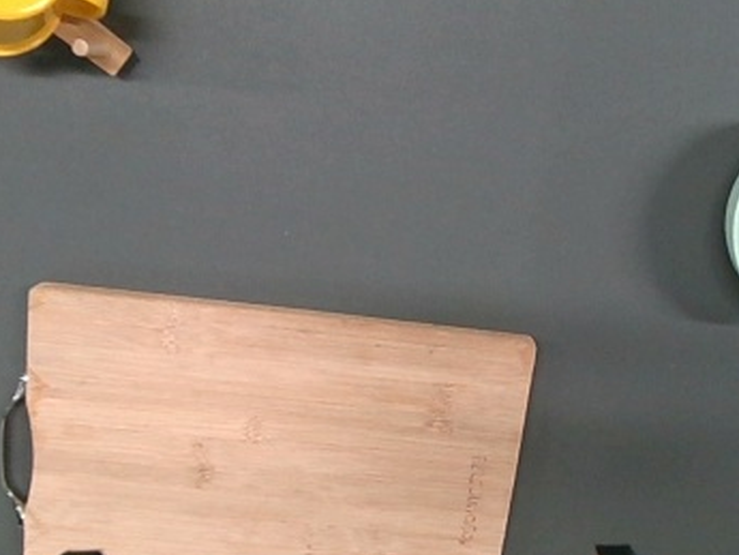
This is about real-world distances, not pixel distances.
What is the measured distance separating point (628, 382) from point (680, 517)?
11.3cm

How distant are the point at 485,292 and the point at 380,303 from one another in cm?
7.0

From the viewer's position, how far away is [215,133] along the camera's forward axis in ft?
1.744

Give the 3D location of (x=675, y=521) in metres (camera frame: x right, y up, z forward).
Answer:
(0.222, -0.177, 0.589)

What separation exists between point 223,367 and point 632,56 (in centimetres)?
33.2

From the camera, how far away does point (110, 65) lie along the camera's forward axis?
50.8cm

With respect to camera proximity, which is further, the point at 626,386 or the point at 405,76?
the point at 626,386

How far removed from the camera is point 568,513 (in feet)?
1.924

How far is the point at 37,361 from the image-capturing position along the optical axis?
21.69 inches

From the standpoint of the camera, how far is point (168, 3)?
0.515m

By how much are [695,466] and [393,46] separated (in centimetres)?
35.8

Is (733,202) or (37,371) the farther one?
(37,371)

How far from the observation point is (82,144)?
1.748ft

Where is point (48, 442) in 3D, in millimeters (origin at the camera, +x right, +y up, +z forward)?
(-215, -111, 564)

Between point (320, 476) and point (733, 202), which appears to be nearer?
point (733, 202)

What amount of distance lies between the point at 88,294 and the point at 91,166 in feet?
0.270

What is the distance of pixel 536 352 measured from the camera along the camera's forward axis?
0.559m

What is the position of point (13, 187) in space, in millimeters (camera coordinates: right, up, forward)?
(-226, 57, 538)

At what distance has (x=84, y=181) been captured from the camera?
53.8 cm

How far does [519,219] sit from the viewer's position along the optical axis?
21.37 inches

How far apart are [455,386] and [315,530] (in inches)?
5.58
